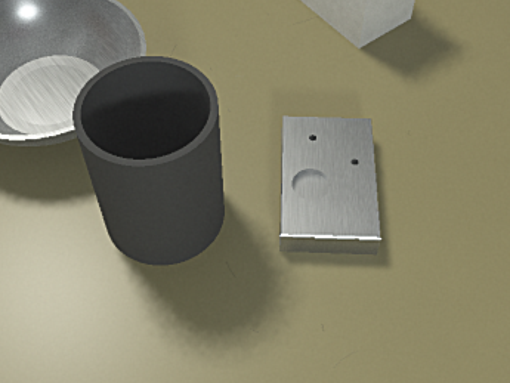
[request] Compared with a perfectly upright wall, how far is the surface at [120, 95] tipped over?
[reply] 0°
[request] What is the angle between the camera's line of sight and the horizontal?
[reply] 56°
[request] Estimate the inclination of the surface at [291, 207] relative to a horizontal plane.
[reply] 0°
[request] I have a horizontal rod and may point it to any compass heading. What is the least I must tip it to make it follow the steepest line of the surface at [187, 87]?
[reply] 90°
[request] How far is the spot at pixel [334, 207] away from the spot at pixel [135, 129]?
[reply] 114 mm
